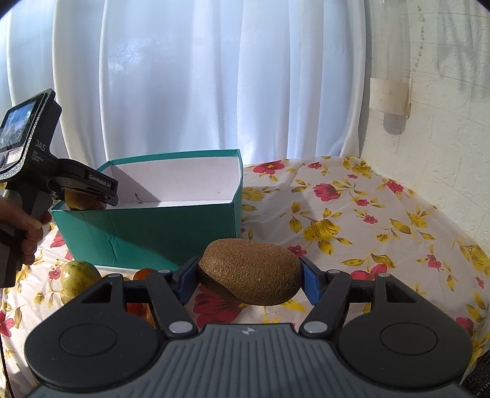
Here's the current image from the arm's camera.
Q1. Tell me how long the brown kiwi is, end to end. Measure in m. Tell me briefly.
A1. close to 0.056m

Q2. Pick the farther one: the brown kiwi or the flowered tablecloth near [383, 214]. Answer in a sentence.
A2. The flowered tablecloth is the more distant one.

